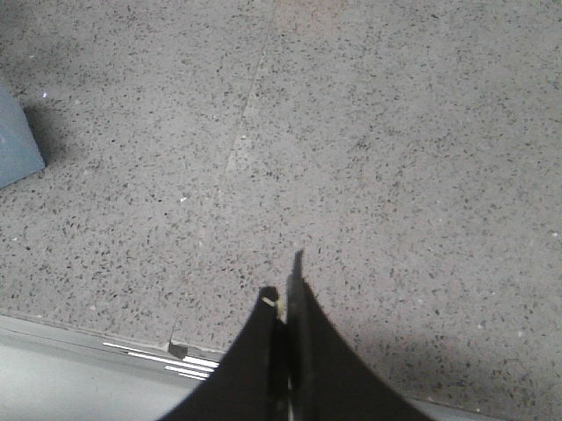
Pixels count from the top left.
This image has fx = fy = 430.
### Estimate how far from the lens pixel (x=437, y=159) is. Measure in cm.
About 27.6 centimetres from the camera.

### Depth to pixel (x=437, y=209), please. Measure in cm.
Roughly 26.0 centimetres.

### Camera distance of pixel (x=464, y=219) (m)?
Roughly 0.256 metres.

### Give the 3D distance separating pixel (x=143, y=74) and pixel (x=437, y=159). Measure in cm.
Close to 21.7 centimetres.

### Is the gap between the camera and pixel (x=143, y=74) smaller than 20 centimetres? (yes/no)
no

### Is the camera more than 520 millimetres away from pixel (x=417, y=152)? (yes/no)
no

